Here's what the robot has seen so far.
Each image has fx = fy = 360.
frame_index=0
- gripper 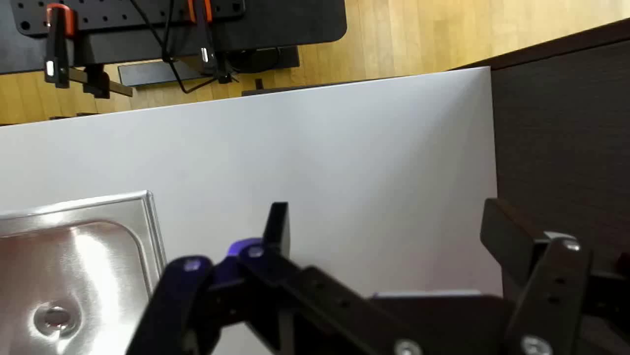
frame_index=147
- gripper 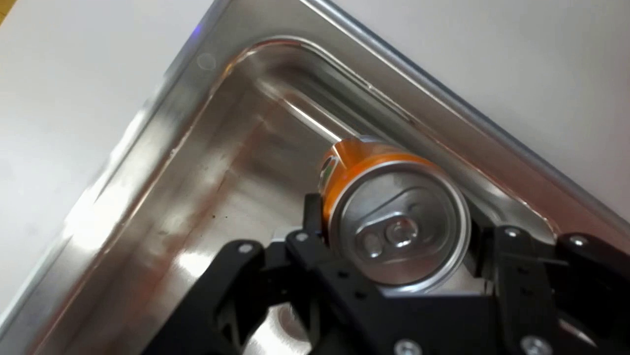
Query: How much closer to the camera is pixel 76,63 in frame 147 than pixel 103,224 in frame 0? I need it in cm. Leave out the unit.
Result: 25.4
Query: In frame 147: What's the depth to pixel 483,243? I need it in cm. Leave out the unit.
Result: 13.1
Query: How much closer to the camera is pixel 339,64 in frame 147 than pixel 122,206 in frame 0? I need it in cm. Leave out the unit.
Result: 23.9
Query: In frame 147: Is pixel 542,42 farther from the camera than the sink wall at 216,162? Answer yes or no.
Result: no
